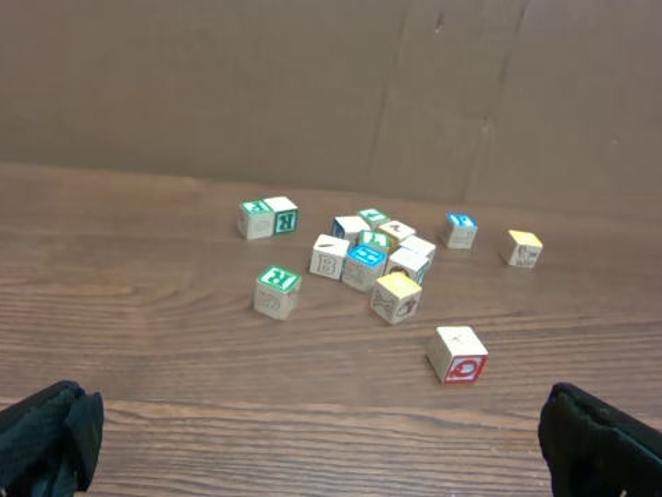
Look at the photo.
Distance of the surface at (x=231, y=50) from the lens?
0.537 metres
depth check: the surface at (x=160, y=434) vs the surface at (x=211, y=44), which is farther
the surface at (x=211, y=44)
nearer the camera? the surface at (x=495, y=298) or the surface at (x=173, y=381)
the surface at (x=173, y=381)
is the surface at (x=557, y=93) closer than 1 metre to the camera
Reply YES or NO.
YES
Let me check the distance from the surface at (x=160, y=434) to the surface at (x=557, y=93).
0.613 metres
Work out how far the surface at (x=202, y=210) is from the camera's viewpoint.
0.520 metres
